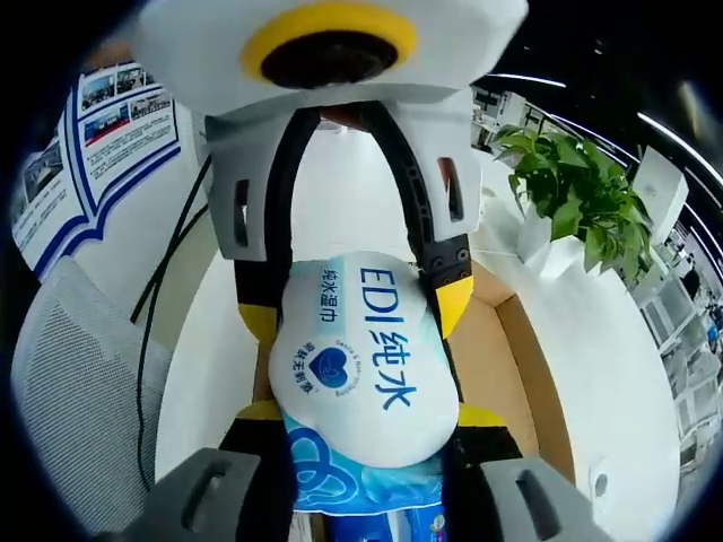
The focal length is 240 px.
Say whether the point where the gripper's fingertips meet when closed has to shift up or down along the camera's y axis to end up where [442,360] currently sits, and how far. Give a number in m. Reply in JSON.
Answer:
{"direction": "up", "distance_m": 0.026}

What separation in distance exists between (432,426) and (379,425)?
1.9cm

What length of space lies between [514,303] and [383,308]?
270 mm

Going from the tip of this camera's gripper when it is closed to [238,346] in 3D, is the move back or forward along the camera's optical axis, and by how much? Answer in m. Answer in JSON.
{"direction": "forward", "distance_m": 0.130}

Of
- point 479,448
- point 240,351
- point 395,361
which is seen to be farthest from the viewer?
point 240,351

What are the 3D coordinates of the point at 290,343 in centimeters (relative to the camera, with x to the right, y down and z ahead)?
(-3.1, 2.1, 8.8)

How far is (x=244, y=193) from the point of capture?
0.266ft

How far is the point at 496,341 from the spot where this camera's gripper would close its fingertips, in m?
0.20

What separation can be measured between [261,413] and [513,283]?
44.4 centimetres

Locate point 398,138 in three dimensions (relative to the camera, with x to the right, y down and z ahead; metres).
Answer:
(0.009, -0.053, 0.070)

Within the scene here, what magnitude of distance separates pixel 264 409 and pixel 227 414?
0.618ft

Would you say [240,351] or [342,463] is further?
[240,351]

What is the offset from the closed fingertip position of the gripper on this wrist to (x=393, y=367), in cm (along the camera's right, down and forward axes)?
(-0.3, -2.7, -4.2)

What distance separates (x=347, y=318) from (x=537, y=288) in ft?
1.47

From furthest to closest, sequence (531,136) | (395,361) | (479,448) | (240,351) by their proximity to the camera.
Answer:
(531,136)
(240,351)
(395,361)
(479,448)

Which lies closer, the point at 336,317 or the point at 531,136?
the point at 336,317

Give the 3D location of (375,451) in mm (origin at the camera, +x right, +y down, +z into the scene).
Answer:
(1, 53, 66)

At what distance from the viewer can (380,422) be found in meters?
0.07

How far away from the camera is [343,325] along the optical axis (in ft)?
0.31

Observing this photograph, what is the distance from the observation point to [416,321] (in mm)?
103

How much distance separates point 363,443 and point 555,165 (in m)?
0.47

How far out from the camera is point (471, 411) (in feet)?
0.28

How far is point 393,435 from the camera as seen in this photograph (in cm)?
6.9

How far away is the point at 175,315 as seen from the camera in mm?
1116

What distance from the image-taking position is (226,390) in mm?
219

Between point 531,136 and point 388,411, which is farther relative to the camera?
point 531,136

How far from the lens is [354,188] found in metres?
0.57
